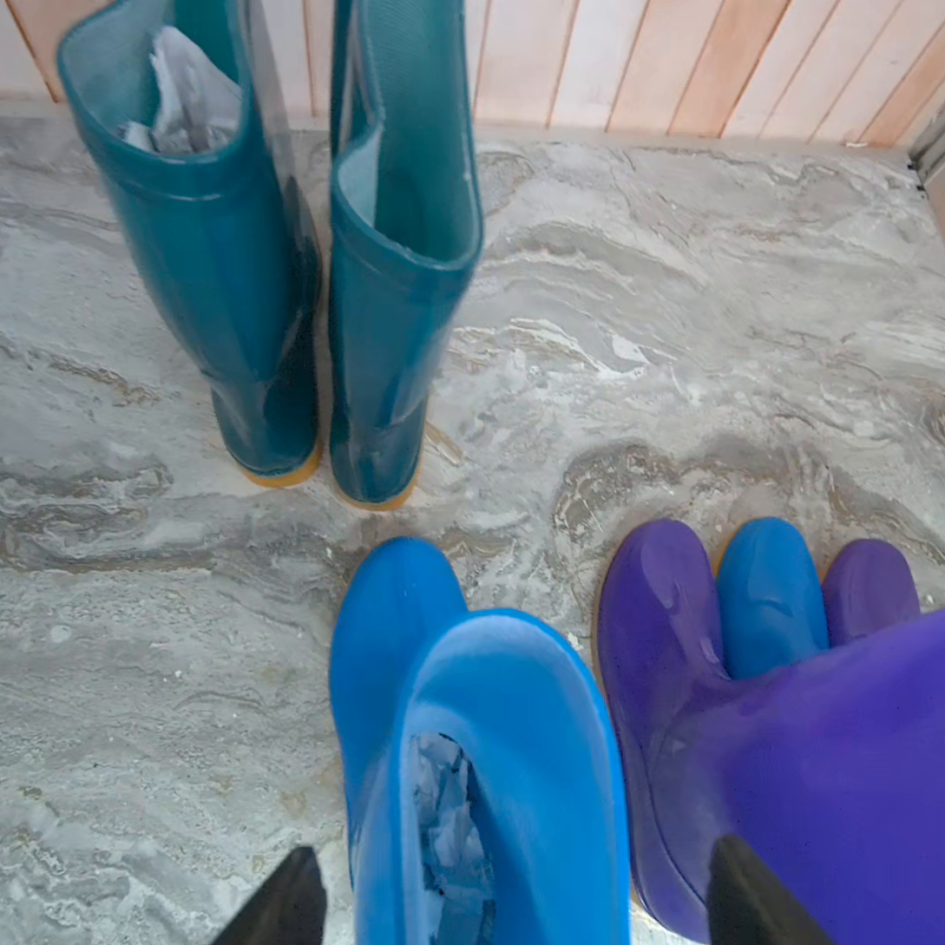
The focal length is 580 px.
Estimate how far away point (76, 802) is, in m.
0.320
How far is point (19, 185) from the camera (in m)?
0.420
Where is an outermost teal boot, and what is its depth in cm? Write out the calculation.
Pixel: (419, 154)
Endpoints: (331, 254), (479, 254)
Span in pixels = 479 − 331 = 148 px
True span ≈ 4.3 cm
Depth = focal length × true span ÷ span in pixels = 580 × 4.3 ÷ 148 = 16.9 cm
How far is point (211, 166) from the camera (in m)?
0.156
